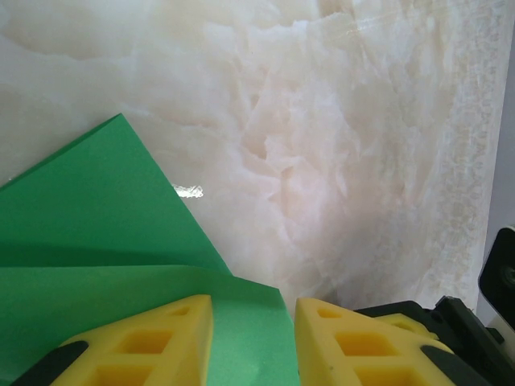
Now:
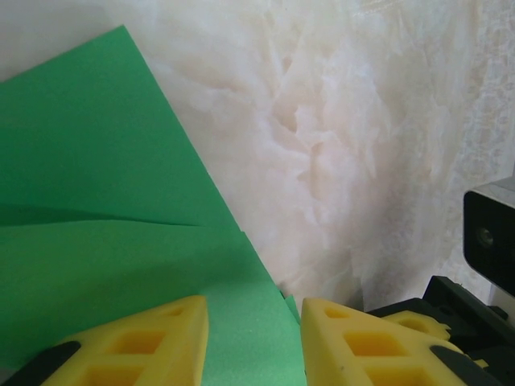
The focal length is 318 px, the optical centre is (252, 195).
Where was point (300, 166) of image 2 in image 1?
[271, 189]
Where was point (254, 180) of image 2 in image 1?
[227, 203]
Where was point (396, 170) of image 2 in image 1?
[367, 188]
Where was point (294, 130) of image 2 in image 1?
[263, 157]
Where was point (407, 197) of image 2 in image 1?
[381, 212]
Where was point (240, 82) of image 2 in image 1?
[211, 119]
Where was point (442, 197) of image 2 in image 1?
[418, 211]
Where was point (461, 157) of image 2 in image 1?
[436, 172]
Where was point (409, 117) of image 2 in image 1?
[379, 139]
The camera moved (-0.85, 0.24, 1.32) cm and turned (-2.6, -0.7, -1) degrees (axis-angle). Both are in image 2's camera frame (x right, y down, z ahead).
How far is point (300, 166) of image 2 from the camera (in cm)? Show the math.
In image 1: (271, 189)
Lens distortion: small
Corrected for the turn = (271, 189) rotated by (2.6, 0.7, 1) degrees = (275, 175)
Shift in x = 275 - 300 = -25 px
Pixels from centre = 275 - 252 = 23 px
Depth = (focal length * move right - pixels from centre * move ahead) / shift = (318 * (-0.85) - 23 * 1.32) / (-25) = (-270.3 - 30.36) / (-25) = -300.66 / (-25) = 12.0 cm
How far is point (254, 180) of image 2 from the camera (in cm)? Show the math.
In image 1: (227, 203)
Lens distortion: small
Corrected for the turn = (227, 203) rotated by (2.6, 0.7, 1) degrees = (231, 188)
Shift in x = 231 - 254 = -23 px
Pixels from centre = 231 - 252 = -21 px
Depth = (focal length * move right - pixels from centre * move ahead) / shift = (318 * (-0.85) - (-21) * 1.32) / (-23) = (-270.3 - (-27.72)) / (-23) = -242.58 / (-23) = 10.5 cm
